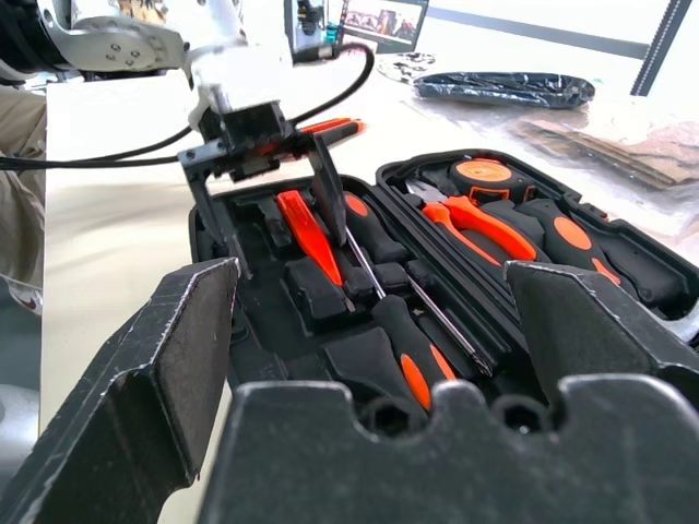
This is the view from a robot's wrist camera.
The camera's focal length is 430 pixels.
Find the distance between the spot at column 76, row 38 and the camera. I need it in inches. 10.8in
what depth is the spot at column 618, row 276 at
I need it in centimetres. 26.1cm
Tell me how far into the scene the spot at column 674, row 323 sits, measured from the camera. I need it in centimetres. 23.6cm
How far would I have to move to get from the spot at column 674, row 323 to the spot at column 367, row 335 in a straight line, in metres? 0.173m
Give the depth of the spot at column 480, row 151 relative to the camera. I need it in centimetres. 39.4cm
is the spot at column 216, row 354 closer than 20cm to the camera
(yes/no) Yes
